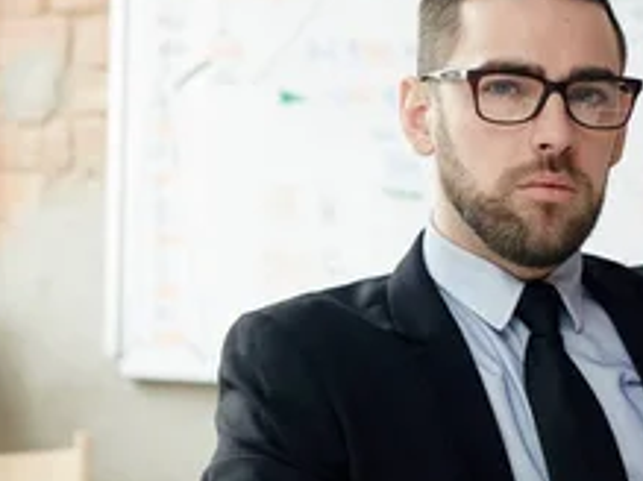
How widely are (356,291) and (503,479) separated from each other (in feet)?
0.89

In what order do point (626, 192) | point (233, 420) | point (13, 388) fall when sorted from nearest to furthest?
point (233, 420) < point (626, 192) < point (13, 388)

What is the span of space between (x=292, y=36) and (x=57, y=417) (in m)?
0.88

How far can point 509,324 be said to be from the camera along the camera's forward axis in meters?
2.04

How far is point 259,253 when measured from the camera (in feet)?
12.6

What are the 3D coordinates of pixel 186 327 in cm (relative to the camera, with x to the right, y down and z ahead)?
(-25, 16, 392)

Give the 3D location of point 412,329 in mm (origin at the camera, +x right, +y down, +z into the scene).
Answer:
(84, 83, 1982)

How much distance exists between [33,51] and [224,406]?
2277mm

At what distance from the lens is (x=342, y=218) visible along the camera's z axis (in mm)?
3739

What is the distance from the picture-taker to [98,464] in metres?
4.05

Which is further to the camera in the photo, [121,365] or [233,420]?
[121,365]

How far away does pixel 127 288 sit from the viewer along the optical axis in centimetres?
399

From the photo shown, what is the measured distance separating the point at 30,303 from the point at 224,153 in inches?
21.1

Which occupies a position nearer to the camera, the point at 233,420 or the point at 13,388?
the point at 233,420

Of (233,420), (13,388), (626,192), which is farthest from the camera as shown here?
(13,388)

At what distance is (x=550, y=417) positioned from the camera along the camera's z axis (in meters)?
1.94

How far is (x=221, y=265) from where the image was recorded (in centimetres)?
388

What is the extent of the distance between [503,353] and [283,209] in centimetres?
180

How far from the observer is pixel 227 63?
12.7 feet

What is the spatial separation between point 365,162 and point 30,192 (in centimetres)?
75

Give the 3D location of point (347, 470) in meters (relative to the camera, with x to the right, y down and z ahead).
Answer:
(0.02, 0.20, 1.90)

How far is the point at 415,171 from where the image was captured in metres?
3.67

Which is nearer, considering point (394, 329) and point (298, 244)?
point (394, 329)
